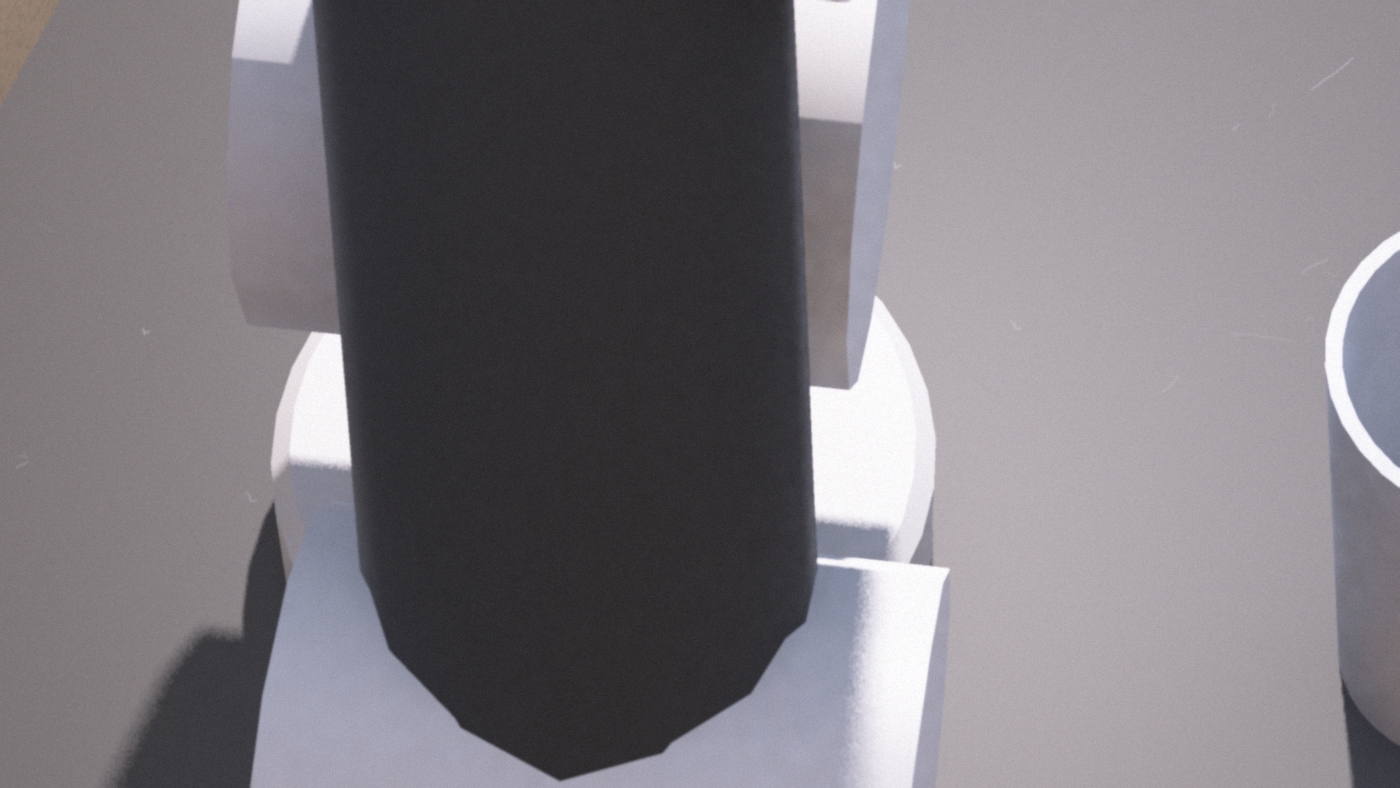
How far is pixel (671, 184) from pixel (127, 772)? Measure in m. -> 0.269 metres
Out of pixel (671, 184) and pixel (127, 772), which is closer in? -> pixel (671, 184)
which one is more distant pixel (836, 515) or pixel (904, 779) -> pixel (836, 515)
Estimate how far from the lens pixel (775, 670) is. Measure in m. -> 0.898 metres
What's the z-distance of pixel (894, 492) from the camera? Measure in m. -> 1.062 metres
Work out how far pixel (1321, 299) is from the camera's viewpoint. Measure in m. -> 1.127 metres
